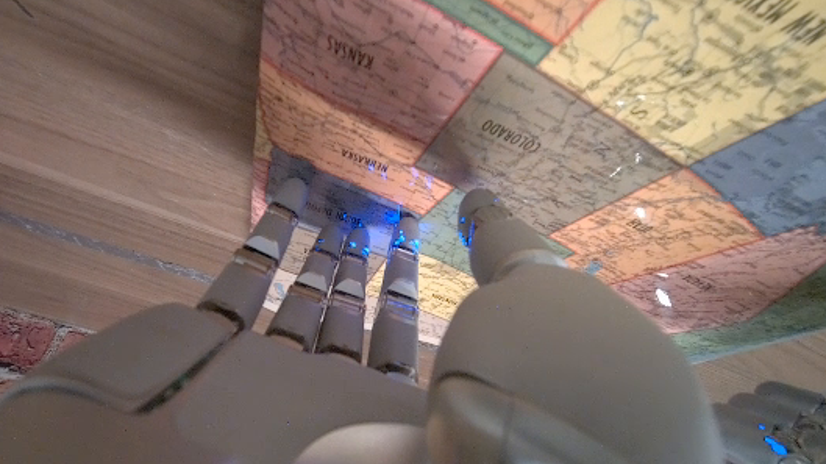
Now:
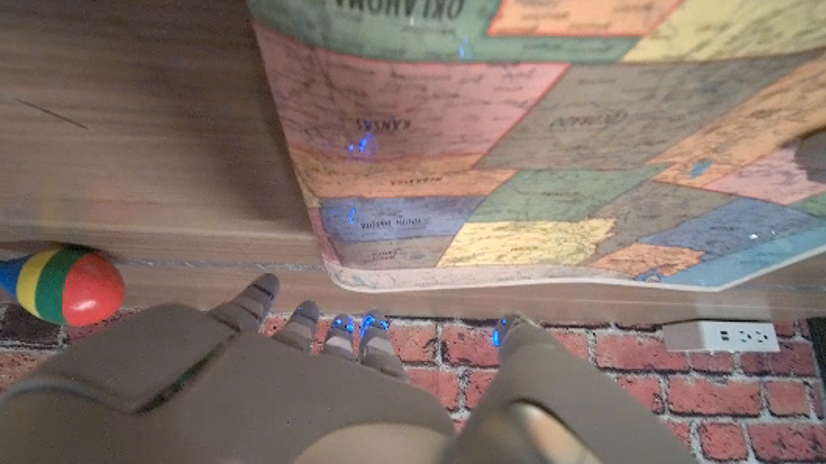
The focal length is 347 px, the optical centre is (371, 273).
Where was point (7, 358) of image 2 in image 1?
out of view
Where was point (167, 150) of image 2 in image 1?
[108, 73]
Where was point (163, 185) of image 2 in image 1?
[88, 115]
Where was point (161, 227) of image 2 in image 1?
[64, 174]
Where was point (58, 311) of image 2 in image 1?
out of view
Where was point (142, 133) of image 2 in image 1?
[90, 43]
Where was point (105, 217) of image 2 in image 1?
[0, 141]
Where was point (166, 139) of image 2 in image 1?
[112, 59]
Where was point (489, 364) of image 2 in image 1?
hidden
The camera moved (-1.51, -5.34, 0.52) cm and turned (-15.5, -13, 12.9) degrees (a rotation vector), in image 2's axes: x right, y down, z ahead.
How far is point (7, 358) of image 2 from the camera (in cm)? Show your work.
In image 1: out of view, so can't triangulate
Depth by eye ≈ 52.5 cm
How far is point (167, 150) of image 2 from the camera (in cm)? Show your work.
In image 1: (108, 73)
Lens distortion: small, but non-square pixels can throw off triangulation
Depth by eye ≈ 15.7 cm
